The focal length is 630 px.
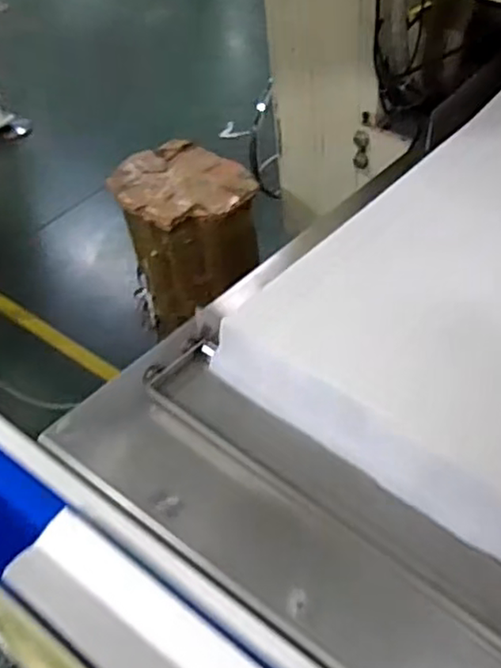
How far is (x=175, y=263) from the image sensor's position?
64.92 inches

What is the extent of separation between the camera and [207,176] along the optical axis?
5.341 ft

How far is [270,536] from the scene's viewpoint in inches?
29.28

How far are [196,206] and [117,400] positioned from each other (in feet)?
2.467

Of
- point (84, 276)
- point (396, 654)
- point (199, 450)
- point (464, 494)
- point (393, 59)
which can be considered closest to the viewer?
point (396, 654)

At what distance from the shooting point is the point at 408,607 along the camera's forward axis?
2.222ft

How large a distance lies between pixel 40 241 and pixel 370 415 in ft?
7.180

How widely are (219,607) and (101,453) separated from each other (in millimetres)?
251

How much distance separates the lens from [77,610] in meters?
0.687

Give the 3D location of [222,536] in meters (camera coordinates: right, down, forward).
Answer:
(-0.028, 0.232, 0.752)

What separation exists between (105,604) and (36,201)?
2.298 metres

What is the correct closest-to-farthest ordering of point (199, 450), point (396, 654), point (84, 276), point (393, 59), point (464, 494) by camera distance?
point (396, 654)
point (464, 494)
point (199, 450)
point (393, 59)
point (84, 276)

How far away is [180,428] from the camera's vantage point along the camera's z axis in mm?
854

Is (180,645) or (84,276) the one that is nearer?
(180,645)

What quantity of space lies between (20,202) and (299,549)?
231.2cm

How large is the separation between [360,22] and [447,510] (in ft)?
3.243

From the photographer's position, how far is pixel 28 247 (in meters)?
2.698

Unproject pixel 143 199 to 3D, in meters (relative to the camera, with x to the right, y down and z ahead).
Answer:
(-0.251, -0.328, 1.582)

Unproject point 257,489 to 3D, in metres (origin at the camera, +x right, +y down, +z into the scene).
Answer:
(0.013, 0.189, 0.786)

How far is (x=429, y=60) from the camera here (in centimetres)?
131.6

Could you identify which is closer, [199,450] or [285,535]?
[285,535]

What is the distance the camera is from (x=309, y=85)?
58.40 inches

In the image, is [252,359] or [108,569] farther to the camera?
[252,359]
